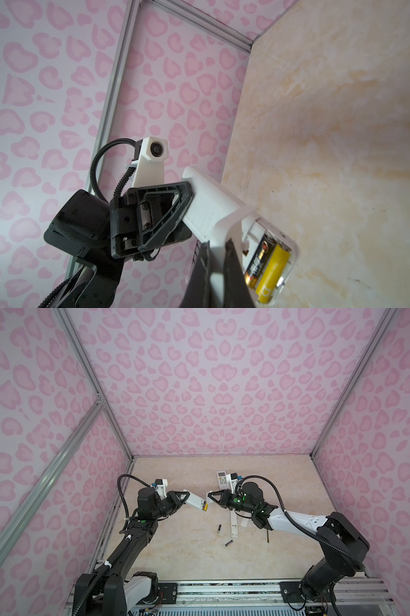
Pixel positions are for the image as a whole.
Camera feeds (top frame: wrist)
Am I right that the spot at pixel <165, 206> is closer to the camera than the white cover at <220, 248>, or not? no
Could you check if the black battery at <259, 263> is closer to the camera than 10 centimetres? no
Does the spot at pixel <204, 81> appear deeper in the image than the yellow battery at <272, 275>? yes
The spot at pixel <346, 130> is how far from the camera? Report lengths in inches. 9.1 inches
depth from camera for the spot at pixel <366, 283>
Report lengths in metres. 0.176 metres
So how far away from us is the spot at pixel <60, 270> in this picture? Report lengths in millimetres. 569 millimetres
